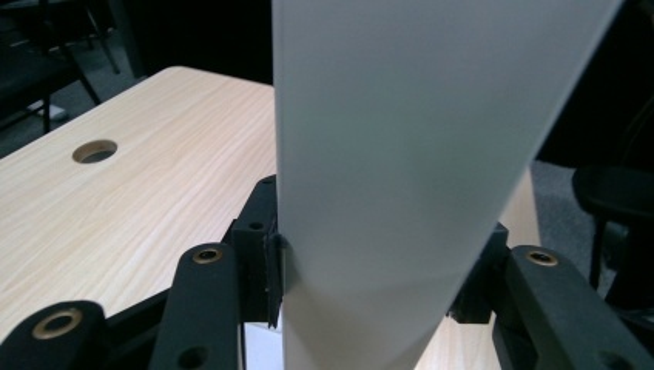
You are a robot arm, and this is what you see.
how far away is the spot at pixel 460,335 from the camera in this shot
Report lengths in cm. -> Roughly 26.6 cm
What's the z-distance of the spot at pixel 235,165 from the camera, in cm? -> Roughly 40.5 cm
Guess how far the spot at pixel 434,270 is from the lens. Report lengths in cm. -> Roughly 7.5 cm
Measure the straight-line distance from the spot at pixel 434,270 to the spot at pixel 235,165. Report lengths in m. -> Roughly 0.359 m
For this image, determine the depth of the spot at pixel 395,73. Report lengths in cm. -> Roughly 5.1 cm
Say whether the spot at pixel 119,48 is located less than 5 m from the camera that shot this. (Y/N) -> Y
